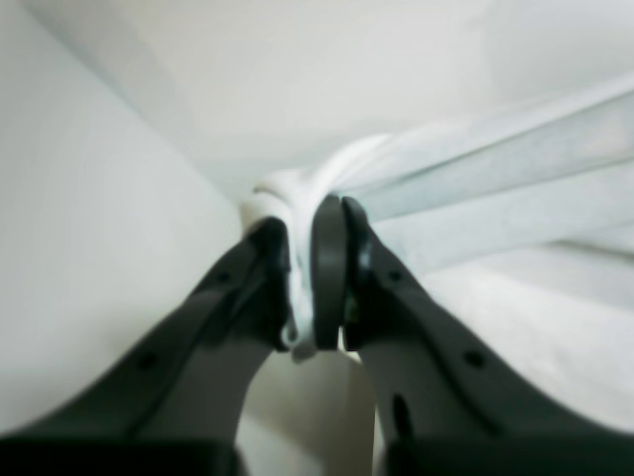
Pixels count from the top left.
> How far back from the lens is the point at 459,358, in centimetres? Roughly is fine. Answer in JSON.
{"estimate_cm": 6}
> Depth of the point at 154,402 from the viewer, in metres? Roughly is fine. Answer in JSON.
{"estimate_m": 0.05}
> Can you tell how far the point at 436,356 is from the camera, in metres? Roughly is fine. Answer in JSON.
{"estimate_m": 0.06}
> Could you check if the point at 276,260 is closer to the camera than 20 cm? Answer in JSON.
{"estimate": true}
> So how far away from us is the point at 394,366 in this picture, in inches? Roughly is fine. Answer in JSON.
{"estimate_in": 3}
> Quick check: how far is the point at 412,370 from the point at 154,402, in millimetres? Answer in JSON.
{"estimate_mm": 47}
